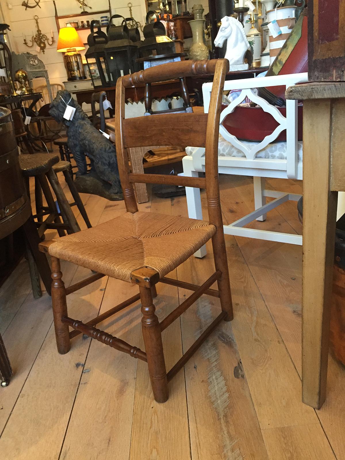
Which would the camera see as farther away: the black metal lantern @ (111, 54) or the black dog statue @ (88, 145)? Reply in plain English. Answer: Looks like the black metal lantern.
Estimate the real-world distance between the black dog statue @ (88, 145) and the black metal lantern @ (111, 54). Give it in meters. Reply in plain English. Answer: 1.01 m or so.
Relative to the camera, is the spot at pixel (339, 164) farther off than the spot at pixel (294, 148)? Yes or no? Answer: no
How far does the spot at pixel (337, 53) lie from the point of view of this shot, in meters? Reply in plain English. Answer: Approximately 1.29 m.
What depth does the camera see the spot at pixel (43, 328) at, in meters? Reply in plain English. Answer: It's roughly 1.92 m from the lens.
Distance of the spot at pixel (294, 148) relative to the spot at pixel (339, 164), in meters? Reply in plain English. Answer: Somewhere around 0.42 m.
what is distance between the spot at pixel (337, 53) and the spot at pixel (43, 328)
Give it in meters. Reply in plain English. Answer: Straight line: 1.33 m.
